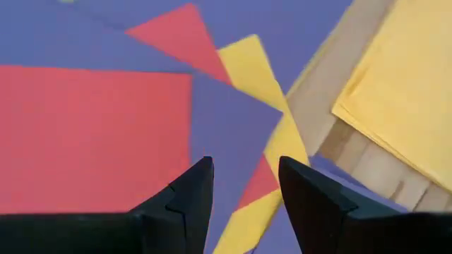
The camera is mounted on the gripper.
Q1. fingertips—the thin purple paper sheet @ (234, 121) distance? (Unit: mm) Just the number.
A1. 147

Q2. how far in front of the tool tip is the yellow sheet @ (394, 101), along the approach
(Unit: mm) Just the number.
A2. 187

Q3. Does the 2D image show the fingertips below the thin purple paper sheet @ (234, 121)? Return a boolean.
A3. true

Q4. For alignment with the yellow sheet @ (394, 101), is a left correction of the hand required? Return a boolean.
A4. false

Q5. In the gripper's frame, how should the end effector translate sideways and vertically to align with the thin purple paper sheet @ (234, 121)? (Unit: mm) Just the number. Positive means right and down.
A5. -3, 23

